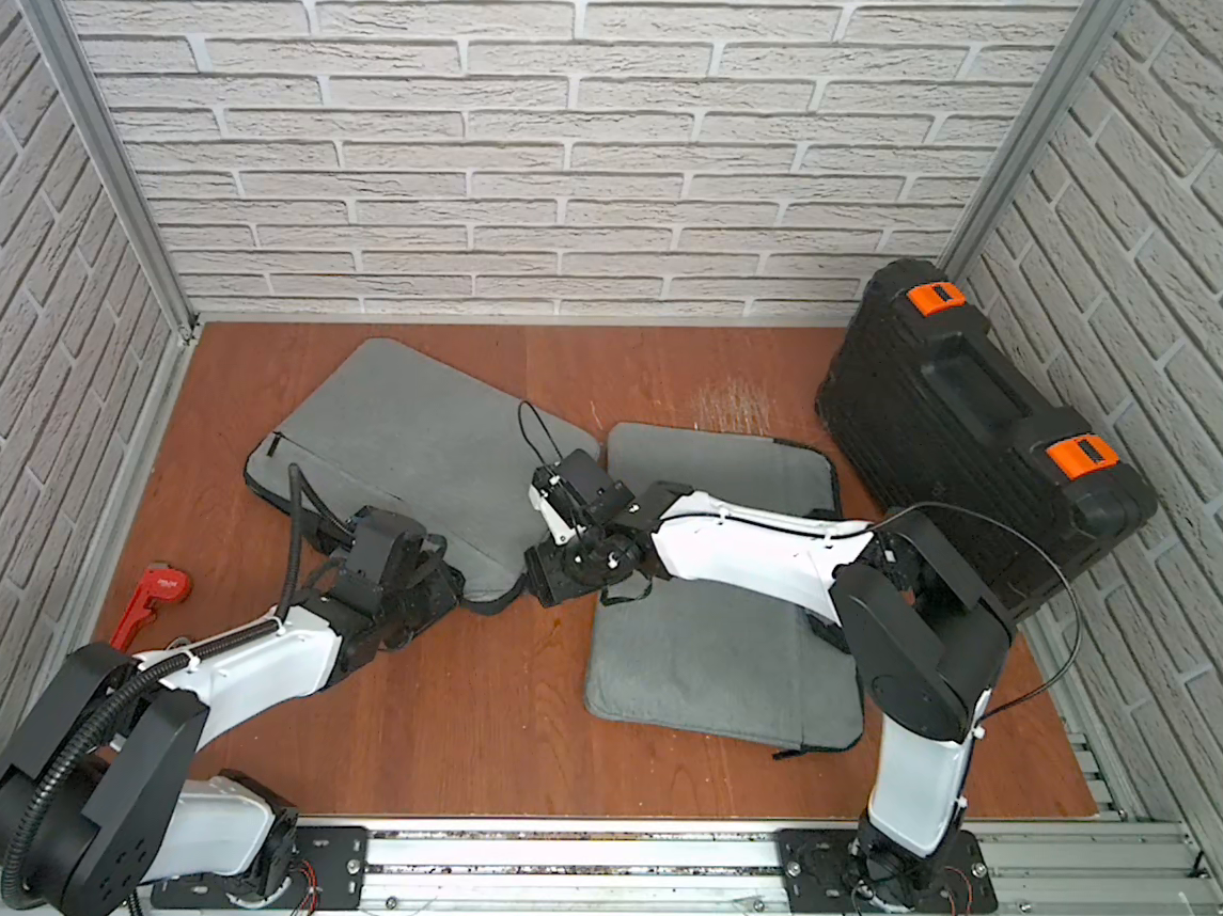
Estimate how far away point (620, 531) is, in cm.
67.7
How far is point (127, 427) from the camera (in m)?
1.12
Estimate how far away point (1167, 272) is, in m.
0.80
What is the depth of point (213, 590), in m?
0.95
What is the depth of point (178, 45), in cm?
92.9
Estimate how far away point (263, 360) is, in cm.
118.5
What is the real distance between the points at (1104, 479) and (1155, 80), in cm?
44.2
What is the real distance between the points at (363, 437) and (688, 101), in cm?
60.6
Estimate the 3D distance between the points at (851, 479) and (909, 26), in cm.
56.4
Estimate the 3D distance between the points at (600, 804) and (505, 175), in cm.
78.5
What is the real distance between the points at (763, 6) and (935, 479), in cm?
58.0
